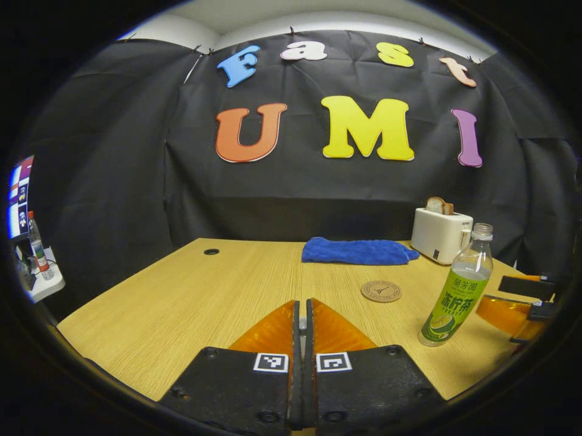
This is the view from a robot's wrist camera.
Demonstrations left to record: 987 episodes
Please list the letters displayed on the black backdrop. The letters displayed are F, a, s, t, U, M and I.
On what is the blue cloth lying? On the wooden table
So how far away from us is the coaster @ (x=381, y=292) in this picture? 34.4 centimeters.
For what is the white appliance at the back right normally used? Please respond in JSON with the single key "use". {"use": "toasting bread"}
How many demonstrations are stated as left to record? There are 987 episodes left to record.
